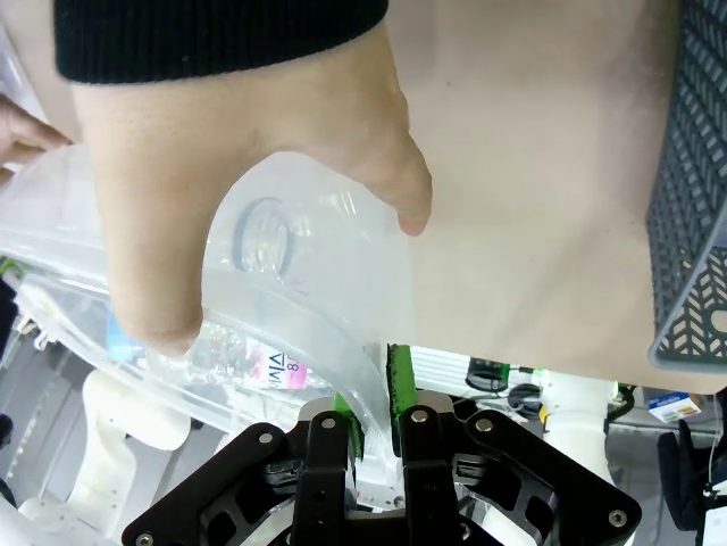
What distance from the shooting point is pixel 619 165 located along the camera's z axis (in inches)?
10.30

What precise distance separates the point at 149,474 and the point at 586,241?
11.443 feet

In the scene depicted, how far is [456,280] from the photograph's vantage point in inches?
17.01

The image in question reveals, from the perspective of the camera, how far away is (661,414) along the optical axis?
1.34 meters

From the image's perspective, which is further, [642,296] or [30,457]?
[30,457]

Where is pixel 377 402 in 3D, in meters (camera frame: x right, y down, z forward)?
(0.004, 0.036, 0.121)

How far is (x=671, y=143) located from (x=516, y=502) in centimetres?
26.6

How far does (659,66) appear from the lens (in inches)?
7.47

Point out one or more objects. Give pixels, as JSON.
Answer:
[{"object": "pink label", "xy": [272, 369]}]

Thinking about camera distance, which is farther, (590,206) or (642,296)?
(642,296)

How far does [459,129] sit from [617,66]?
127mm

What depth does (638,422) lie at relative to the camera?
7.187 ft

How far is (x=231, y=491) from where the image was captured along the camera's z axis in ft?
0.29

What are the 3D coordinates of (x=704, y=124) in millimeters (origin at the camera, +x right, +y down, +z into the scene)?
(189, -87, 160)

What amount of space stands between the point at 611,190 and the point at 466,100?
137 millimetres

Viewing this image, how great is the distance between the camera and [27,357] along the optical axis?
3.63m

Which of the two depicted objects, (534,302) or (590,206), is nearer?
(590,206)

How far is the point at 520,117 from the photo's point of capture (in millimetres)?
263
